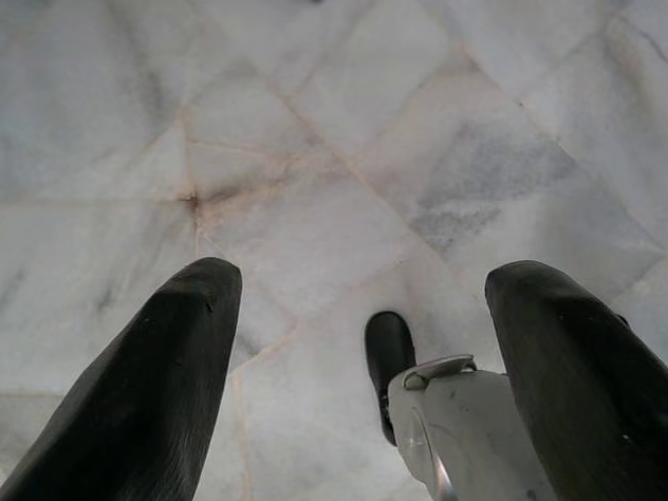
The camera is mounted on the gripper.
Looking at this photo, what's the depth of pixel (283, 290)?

Pixel (283, 290) has a depth from the camera of 64.8 cm.

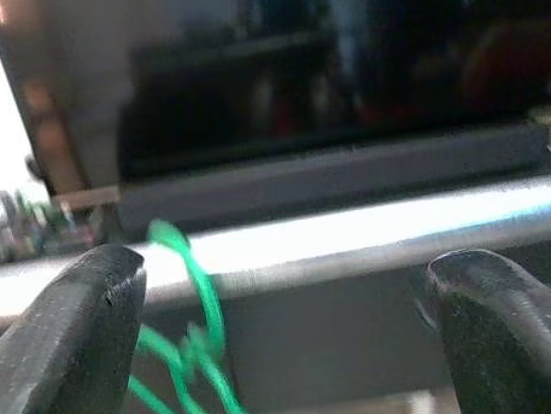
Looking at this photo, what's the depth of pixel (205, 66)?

Pixel (205, 66) has a depth from the camera of 88.7 cm.

